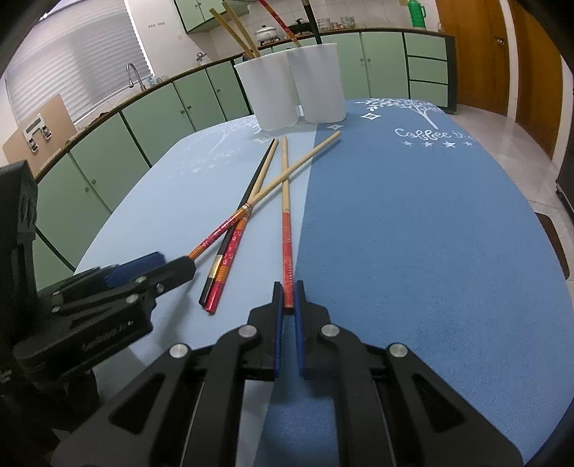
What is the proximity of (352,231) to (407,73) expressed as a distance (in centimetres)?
204.4

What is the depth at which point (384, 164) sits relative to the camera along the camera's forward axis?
0.194 metres

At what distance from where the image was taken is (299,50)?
0.214 meters

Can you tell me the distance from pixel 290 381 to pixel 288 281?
60mm

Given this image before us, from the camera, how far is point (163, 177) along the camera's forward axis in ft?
1.067

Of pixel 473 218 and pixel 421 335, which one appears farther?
pixel 473 218

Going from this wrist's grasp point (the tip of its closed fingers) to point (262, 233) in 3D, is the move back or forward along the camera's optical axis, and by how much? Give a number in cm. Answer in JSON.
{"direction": "forward", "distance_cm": 4.2}

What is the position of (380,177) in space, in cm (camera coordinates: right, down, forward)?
(8.3, -5.1, 18.2)

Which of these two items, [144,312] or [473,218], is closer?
[144,312]

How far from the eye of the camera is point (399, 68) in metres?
1.289

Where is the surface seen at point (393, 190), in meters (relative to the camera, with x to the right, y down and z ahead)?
(0.088, -0.037, 0.168)

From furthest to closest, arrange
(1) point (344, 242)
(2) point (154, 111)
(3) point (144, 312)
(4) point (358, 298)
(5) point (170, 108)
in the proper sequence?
1. (5) point (170, 108)
2. (2) point (154, 111)
3. (1) point (344, 242)
4. (4) point (358, 298)
5. (3) point (144, 312)

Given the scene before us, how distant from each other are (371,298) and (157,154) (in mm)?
1664

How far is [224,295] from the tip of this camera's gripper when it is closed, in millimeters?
46

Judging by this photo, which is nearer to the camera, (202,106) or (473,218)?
(473,218)

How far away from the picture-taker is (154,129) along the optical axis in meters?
1.224

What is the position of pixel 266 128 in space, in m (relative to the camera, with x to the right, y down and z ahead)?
(-0.036, -0.173, 0.329)

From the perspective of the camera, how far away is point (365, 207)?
0.533ft

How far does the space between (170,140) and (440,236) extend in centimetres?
173.4

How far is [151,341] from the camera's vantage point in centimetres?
12.7

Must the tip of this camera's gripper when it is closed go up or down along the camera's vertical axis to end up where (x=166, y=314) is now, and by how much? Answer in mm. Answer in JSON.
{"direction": "down", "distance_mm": 23}

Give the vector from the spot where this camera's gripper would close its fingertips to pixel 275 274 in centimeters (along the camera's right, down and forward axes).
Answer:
(-0.9, -1.1, 1.4)

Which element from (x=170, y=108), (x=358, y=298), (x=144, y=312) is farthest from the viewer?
(x=170, y=108)

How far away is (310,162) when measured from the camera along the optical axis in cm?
22.6

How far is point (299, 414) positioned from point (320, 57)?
351 mm

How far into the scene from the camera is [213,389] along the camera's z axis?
0.047m

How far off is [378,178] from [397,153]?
53 mm
